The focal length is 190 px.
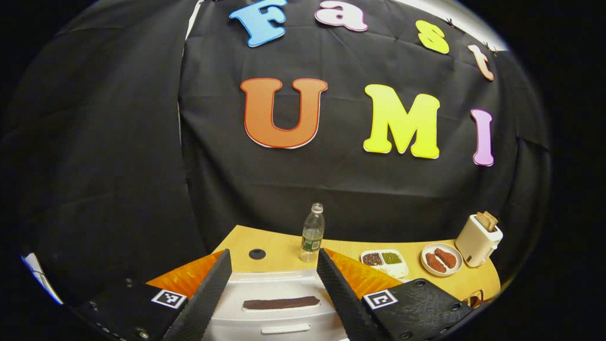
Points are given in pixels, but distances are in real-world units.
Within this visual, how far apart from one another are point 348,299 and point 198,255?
0.934 meters

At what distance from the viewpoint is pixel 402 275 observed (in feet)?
1.305

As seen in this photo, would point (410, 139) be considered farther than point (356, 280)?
Yes

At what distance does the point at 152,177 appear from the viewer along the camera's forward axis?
0.505 meters

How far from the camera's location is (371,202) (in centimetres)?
69.5

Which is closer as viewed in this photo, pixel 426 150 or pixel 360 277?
pixel 360 277

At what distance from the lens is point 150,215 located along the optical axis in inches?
19.72

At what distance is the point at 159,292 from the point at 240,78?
735 mm

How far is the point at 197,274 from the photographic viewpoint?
0.088m

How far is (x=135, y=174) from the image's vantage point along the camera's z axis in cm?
44.3

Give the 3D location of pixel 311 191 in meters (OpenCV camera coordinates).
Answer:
(0.032, 0.089, 0.691)

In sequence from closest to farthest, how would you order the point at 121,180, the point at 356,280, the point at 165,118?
the point at 356,280
the point at 121,180
the point at 165,118

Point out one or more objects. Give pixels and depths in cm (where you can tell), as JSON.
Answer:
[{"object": "white toaster", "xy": [477, 240]}, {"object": "water bottle", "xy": [312, 233]}, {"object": "white rice cooker", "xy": [276, 312]}, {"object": "small divided tray", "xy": [383, 260], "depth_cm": 47.6}]

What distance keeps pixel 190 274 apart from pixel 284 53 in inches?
29.75

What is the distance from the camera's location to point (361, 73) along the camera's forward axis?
588 mm

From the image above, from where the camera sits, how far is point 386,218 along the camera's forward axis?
27.95 inches

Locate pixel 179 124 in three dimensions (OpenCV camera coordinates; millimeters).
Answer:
(-488, -217, 613)

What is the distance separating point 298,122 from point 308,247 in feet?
1.495
